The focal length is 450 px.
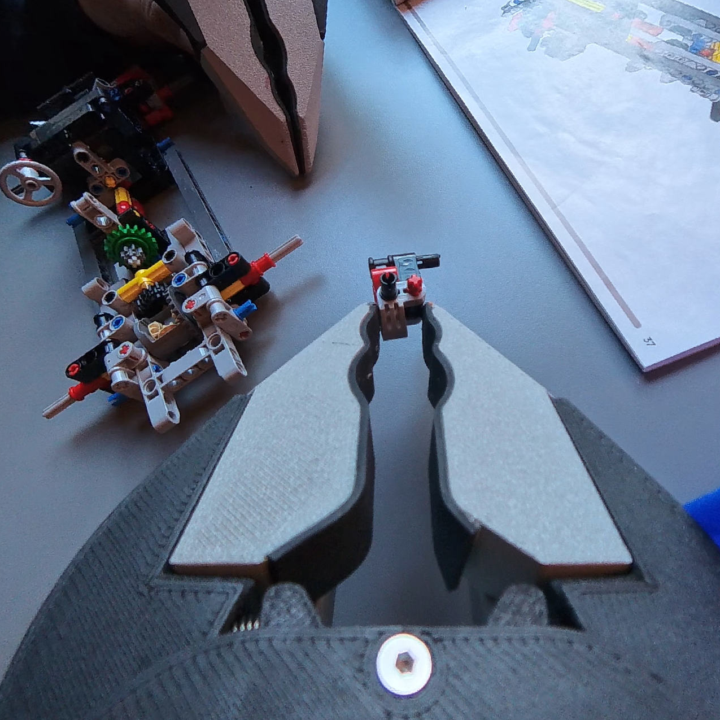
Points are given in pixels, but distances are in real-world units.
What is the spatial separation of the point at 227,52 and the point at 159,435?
174mm

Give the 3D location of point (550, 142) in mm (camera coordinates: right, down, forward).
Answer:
(85, -96, 191)

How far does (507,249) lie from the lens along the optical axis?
182mm

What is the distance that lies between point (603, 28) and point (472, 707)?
273 millimetres

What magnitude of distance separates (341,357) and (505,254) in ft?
0.35

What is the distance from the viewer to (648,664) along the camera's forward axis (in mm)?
51

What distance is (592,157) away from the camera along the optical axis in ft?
0.59

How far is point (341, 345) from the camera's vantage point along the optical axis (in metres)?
0.11

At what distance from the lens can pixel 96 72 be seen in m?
0.32

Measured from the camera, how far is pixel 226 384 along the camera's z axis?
0.670ft

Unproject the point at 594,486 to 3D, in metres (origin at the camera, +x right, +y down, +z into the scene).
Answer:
(0.039, 0.021, 0.073)

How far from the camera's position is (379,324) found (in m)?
0.14

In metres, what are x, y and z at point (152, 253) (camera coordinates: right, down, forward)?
(-0.098, -0.052, 0.228)

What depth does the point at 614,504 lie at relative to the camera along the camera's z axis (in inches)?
2.74

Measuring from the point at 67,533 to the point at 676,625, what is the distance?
0.723 ft

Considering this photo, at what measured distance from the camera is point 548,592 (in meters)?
0.06
